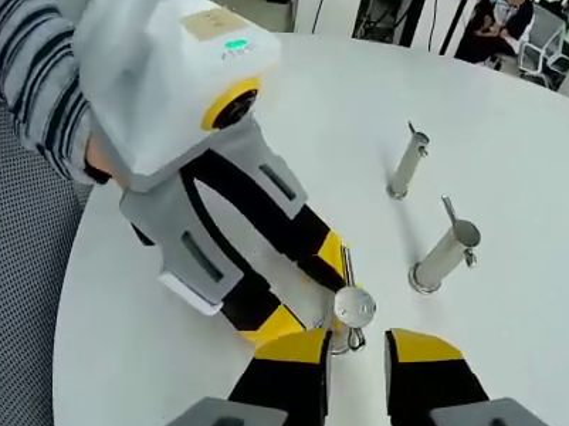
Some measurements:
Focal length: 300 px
(1) Which is farther away in this picture, the surface at (491, 186) or the surface at (371, 317)?
Solution: The surface at (491, 186).
(2) Is the surface at (544, 236) nearer to the point the photo was taken from than the surface at (548, 36)? (Y/N)
Solution: Y.
(3) Looking at this photo, what's the depth of the surface at (342, 235)? Give it in mm. No need to be exact.
Solution: 221 millimetres.
